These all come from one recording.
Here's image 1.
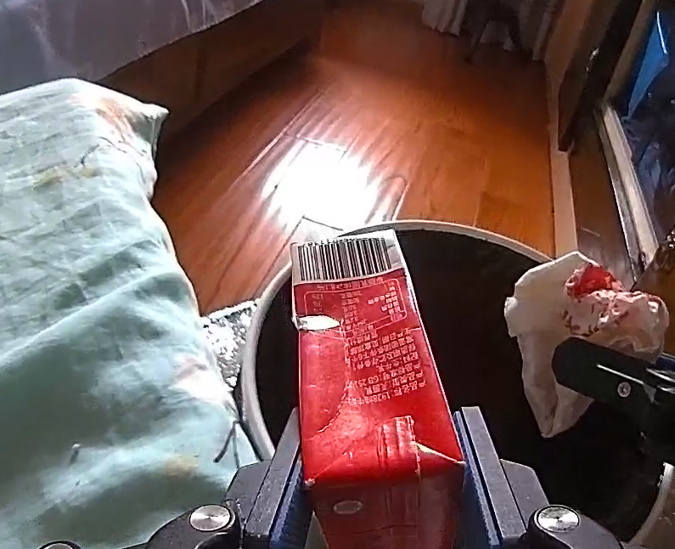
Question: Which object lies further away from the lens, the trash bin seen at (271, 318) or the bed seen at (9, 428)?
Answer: the trash bin

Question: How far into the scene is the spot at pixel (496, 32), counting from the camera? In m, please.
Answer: ~2.082 m

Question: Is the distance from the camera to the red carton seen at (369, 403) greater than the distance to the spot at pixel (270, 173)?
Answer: no

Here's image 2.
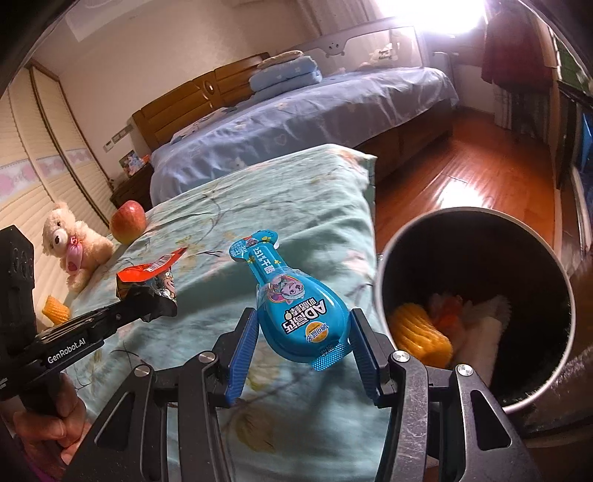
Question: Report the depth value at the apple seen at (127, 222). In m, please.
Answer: ~0.356 m

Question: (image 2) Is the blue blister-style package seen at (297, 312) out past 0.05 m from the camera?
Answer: yes

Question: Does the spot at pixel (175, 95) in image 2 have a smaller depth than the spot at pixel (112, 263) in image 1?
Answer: no

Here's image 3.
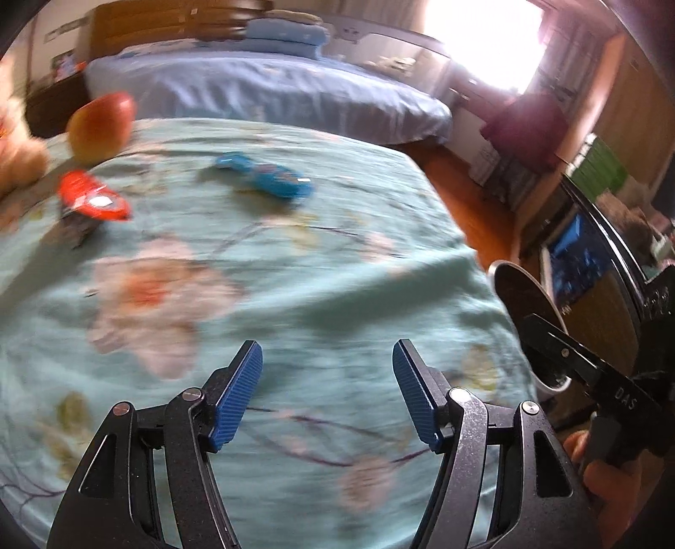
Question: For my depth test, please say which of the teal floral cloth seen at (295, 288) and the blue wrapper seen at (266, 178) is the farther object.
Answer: the blue wrapper

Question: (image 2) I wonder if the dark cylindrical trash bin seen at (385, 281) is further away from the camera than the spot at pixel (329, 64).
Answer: no

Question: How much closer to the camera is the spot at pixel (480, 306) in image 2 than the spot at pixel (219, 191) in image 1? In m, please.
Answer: 0.831 m

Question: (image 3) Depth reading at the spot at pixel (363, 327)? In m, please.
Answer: ~0.160 m

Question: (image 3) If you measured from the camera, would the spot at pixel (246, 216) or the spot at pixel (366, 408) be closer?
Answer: the spot at pixel (366, 408)

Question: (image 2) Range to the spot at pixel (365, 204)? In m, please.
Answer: ~0.267 m

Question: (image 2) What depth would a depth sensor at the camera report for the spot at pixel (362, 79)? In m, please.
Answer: ~0.726 m

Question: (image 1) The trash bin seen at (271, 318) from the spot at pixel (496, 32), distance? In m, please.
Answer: ~2.274 m

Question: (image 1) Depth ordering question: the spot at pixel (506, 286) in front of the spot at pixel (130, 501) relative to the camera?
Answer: no

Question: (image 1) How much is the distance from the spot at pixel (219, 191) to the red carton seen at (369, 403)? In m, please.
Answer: ~0.991 m

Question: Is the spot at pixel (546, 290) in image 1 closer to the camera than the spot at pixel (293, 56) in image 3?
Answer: yes

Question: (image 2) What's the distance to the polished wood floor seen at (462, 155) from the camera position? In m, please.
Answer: ~1.035 m

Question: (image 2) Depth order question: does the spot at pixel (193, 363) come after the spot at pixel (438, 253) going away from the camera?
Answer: no

